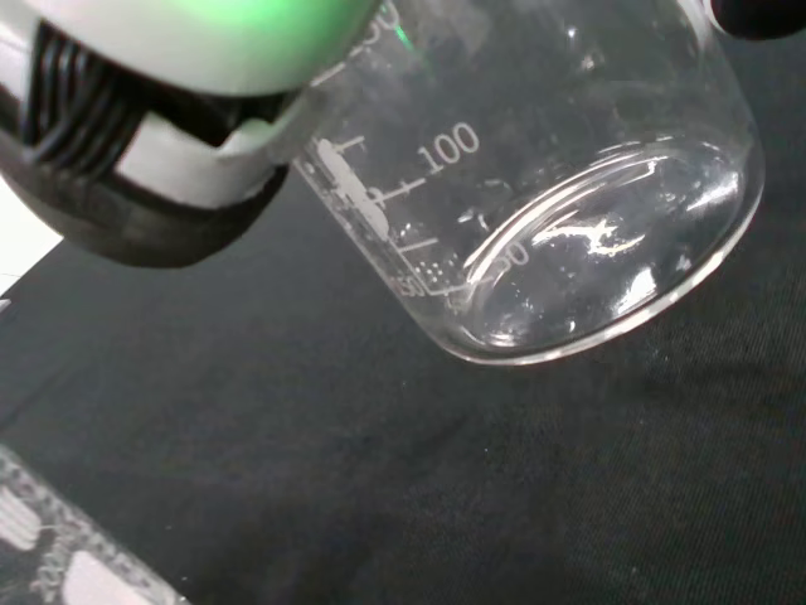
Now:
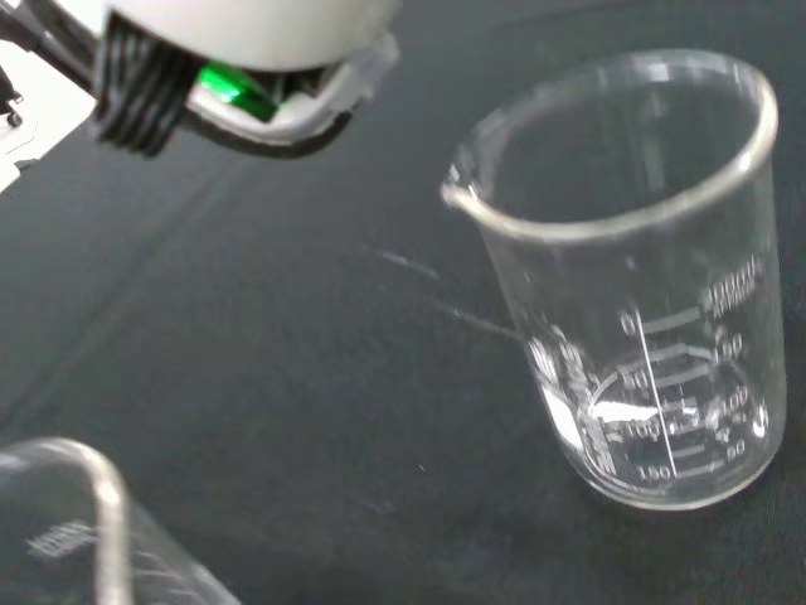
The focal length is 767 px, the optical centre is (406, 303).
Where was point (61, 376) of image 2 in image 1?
[92, 351]
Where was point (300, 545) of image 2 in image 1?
[256, 490]
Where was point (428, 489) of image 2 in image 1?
[405, 414]
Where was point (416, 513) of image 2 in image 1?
[386, 442]
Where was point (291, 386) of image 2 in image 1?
[289, 327]
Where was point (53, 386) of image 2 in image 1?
[83, 361]
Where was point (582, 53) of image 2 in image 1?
out of view
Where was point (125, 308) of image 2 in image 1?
[162, 281]
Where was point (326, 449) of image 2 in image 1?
[307, 385]
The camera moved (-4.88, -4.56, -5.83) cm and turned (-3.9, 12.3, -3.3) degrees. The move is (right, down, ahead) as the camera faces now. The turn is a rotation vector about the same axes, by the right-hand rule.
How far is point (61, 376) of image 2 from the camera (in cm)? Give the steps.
Match in image 1: (92, 351)
Lens distortion: small
With the camera's turn undone = (92, 351) rotated by (3.9, -12.3, 3.3) degrees = (-123, 276)
Disparity in x = -123 - 61 = -184 px
Pixels from centre = -123 - 406 = -529 px
Depth = (focal length * move right - pixels from centre * move ahead) / disparity = (767 * (-4.88) - (-529) * (-5.83)) / (-184) = (-3742.96 - 3084.07) / (-184) = -6827.03 / (-184) = 37.1 cm
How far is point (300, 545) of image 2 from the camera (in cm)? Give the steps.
Match in image 1: (256, 490)
Lens distortion: small
With the camera's turn undone = (256, 490) rotated by (3.9, -12.3, 3.3) degrees = (68, 432)
Disparity in x = 68 - 300 = -232 px
Pixels from centre = 68 - 406 = -338 px
Depth = (focal length * move right - pixels from centre * move ahead) / disparity = (767 * (-4.88) - (-338) * (-5.83)) / (-232) = (-3742.96 - 1970.54) / (-232) = -5713.5 / (-232) = 24.6 cm
